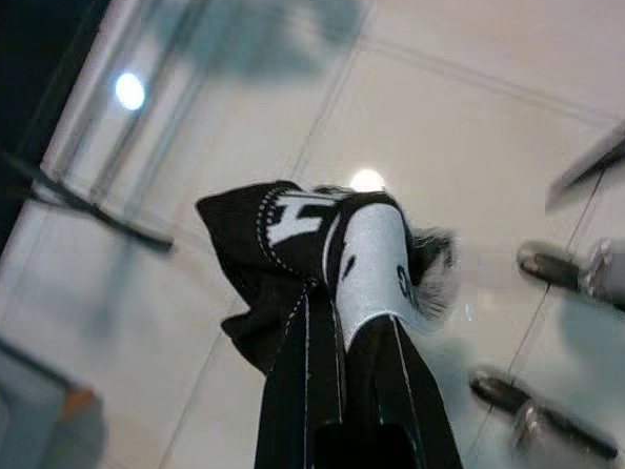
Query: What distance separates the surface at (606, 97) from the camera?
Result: 82 cm
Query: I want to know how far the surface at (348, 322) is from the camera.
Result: 9 cm
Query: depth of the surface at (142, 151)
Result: 102 cm
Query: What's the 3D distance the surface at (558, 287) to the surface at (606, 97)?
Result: 38 cm
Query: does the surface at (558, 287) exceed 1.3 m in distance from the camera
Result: Nope
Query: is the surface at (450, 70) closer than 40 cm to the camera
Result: Nope
